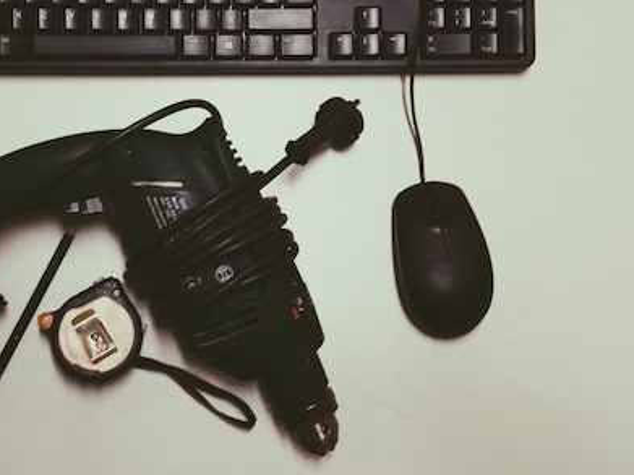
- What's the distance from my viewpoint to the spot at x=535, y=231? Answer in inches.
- approx. 39.8 inches
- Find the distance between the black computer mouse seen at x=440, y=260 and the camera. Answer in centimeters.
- approx. 98.6 centimeters
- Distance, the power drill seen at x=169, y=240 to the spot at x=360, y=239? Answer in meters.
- approx. 0.153 meters
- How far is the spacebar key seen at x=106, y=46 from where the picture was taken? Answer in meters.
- approx. 0.995 meters
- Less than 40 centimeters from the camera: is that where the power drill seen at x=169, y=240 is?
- no
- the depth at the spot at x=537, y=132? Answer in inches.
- approx. 40.0 inches
